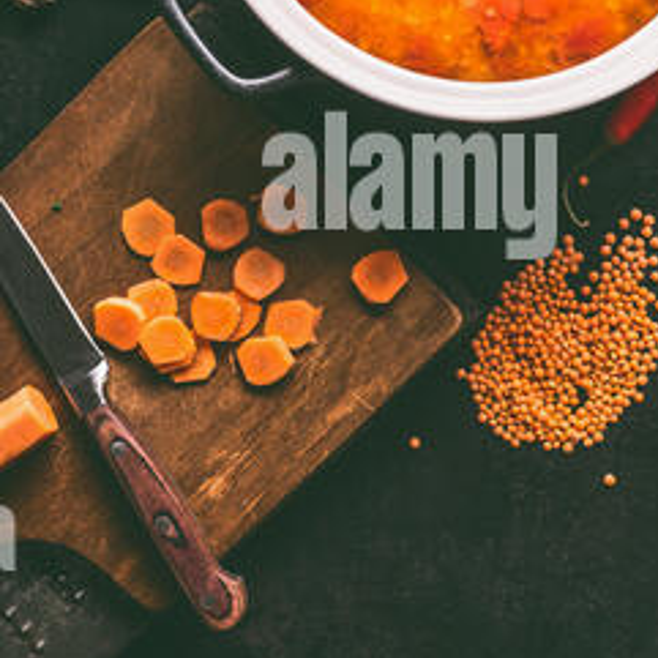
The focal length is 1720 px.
So is the pile of red lentils at column 571, row 342 further from the camera than 2 meters, would you say? Reply YES or NO.
Answer: NO
Tell me the distance from the viewpoint to the wooden knife handle at column 170, row 522. Reply in plain English.
Answer: The distance between the lens and the wooden knife handle at column 170, row 522 is 0.753 meters.
Let me know the depth of the surface at column 222, row 137. Reply in plain English.
Answer: Seen from the camera, the surface at column 222, row 137 lies at a depth of 0.779 meters.
Could you estimate how far the surface at column 574, row 514 is from the camera? Reply in plain English.
Answer: The distance between the lens and the surface at column 574, row 514 is 0.809 meters.
Taking 0.3 meters as the threshold, is the surface at column 200, row 167 beyond it from the camera? Reply YES or NO.
Answer: YES
Based on this photo, what's the distance between the wooden knife handle at column 170, row 522 and the pile of red lentils at column 571, row 342? Reply in plain English.
Answer: The actual distance between the wooden knife handle at column 170, row 522 and the pile of red lentils at column 571, row 342 is close to 0.206 meters.
